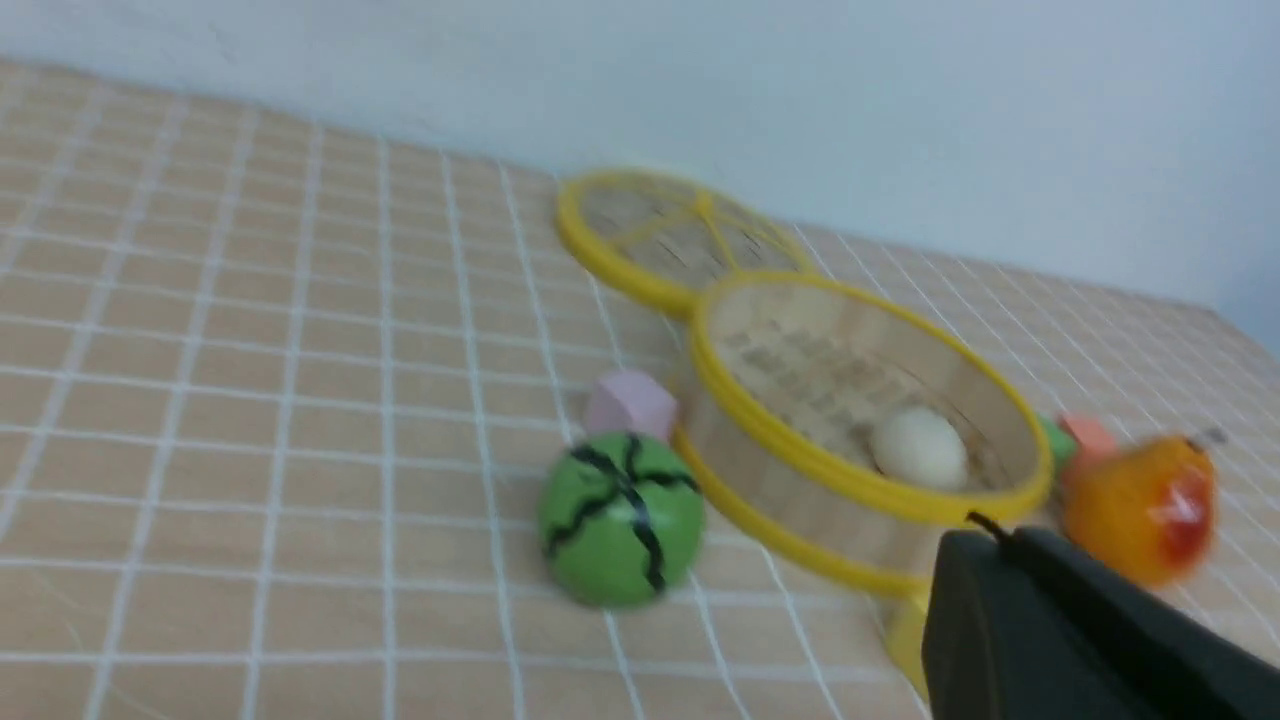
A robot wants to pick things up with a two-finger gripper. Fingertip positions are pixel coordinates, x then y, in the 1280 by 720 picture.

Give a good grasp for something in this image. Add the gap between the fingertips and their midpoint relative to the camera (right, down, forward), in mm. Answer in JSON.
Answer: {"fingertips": [[526, 494], [711, 537]], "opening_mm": 85, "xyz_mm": [-11, 64, 395]}

